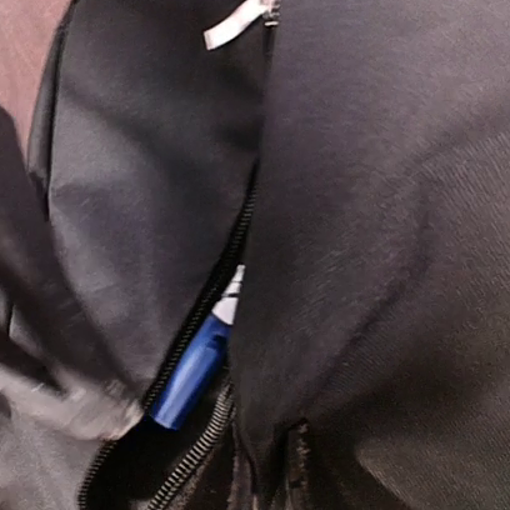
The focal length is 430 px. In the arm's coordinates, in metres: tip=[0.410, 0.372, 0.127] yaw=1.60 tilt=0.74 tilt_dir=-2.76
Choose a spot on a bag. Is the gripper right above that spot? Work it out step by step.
Bag: pixel (410, 135)
Going straight down, the gripper lands at: (269, 435)
Offset right in the image ≈ 0.038 m
Offset up in the image ≈ 0.067 m
Image right, in the arm's axes = (cos(yaw), sin(yaw)) = (cos(1.60), sin(1.60)) = (-0.029, 1.000)
Image up, in the arm's axes = (-sin(yaw), cos(yaw)) = (-1.000, -0.029)
Move = offset right × image right + offset up × image up = 0.038 × (-0.029, 1.000) + 0.067 × (-1.000, -0.029) = (-0.068, 0.036) m
Goal = tip + move = (0.410, 0.372) + (-0.068, 0.036) = (0.342, 0.408) m
Distance to move = √((-0.068)² + 0.036²) = 0.077 m
Lined up (within 0.02 m)? 0.077 ≥ 0.02, so no
